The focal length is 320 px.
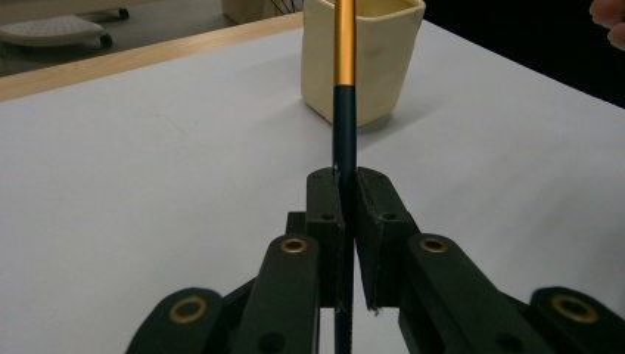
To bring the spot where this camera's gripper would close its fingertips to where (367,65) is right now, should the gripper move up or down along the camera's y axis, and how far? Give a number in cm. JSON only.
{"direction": "up", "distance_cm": 9.7}

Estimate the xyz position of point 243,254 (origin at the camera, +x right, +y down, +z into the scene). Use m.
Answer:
(-0.047, 0.052, 0.217)

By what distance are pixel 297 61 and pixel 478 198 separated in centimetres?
26.6

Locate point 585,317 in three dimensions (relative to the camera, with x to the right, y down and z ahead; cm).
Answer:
(4.7, 2.4, 5.5)

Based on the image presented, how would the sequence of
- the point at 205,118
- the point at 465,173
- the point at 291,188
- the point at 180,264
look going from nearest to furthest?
the point at 180,264
the point at 291,188
the point at 465,173
the point at 205,118

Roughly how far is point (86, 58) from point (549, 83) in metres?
1.827

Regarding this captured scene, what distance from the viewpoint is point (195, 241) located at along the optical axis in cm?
22.1

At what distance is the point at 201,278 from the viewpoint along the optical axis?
0.669 feet

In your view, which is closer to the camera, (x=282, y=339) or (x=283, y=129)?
(x=282, y=339)

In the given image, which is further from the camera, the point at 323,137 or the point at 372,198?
the point at 323,137

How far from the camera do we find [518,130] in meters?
0.334

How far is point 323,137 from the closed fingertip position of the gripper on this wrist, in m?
0.197

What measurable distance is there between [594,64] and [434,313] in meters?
0.703

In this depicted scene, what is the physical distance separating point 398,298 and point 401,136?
0.254 meters

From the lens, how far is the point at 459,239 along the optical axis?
0.237 metres

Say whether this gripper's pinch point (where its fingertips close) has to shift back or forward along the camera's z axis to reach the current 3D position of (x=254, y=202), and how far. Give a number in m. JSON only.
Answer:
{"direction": "forward", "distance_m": 0.134}

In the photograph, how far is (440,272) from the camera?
0.206ft

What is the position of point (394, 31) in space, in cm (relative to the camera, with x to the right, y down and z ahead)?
(6.4, -11.4, 25.0)

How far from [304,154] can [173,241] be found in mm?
129

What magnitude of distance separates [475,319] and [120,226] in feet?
0.783

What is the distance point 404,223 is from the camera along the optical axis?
0.076 m

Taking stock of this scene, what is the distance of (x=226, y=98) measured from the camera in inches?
13.36

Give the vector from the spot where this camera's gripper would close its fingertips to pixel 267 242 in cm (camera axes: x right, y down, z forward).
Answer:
(-4.1, 3.8, 11.1)

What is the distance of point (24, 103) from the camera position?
310 millimetres

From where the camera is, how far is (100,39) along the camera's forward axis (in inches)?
61.09

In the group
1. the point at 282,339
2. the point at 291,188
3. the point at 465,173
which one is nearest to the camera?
the point at 282,339

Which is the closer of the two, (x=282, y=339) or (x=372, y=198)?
(x=282, y=339)
